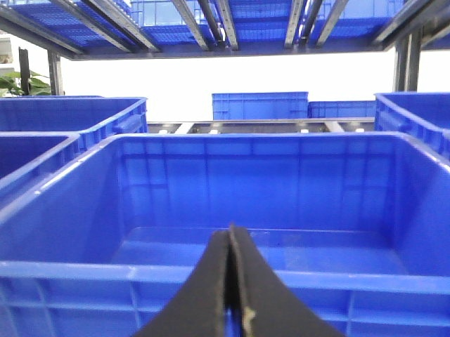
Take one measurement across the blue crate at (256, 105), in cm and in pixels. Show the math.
Physical span ≈ 41.8 cm
Edges: (213, 106), (307, 104)
Span in pixels = sqrt((307 - 213)^2 + (106 - 104)^2) = 94 px
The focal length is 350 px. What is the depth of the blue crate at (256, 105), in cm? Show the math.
Depth = focal length * physical span / span in pixels = 350 * 41.8 / 94 = 155.6 cm
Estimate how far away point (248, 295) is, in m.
0.075
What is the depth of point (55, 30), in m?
1.884
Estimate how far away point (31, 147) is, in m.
0.549
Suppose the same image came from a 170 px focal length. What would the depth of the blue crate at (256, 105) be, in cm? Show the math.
Depth = focal length * physical span / span in pixels = 170 * 41.8 / 94 = 75.6 cm
